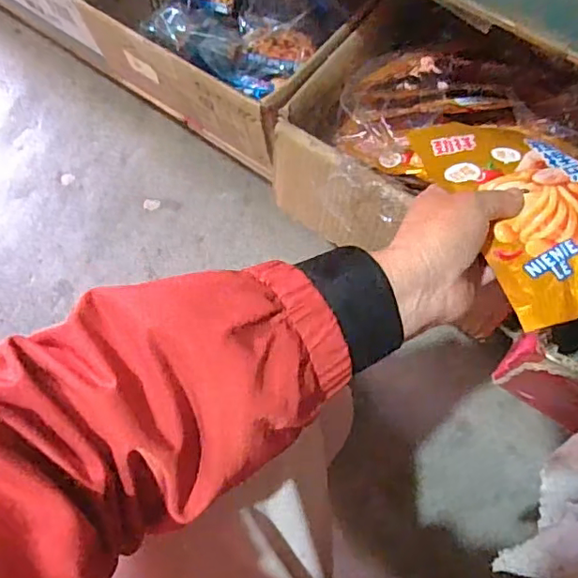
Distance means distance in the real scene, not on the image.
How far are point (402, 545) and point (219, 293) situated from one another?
551mm

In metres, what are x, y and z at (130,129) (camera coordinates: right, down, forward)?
(-0.256, -0.259, 0.883)

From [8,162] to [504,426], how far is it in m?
0.837

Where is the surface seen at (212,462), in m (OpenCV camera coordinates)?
(-0.034, 0.076, 0.255)

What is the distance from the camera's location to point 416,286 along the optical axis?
288mm

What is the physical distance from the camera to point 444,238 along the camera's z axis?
0.288 metres

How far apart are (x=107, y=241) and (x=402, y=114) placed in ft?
1.680

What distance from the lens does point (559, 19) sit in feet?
1.069

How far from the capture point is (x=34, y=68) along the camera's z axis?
3.082 feet

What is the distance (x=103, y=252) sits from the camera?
83.5 cm

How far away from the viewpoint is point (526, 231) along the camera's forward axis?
33.4cm

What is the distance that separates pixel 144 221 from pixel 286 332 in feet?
2.078

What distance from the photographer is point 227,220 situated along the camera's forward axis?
0.831 m

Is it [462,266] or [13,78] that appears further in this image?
[13,78]

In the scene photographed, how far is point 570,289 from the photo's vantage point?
1.040 ft

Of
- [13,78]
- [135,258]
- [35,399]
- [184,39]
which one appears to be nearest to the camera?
[35,399]

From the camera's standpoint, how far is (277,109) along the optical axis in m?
0.519

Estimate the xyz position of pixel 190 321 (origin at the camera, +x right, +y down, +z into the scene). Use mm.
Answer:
(-43, 13, 245)

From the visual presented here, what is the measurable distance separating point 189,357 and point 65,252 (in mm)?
668

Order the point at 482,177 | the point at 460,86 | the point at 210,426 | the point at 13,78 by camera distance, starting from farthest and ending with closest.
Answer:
the point at 13,78 → the point at 460,86 → the point at 482,177 → the point at 210,426

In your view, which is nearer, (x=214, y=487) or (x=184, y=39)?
(x=214, y=487)

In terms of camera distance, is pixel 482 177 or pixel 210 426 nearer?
pixel 210 426

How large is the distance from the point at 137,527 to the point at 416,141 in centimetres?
30.1
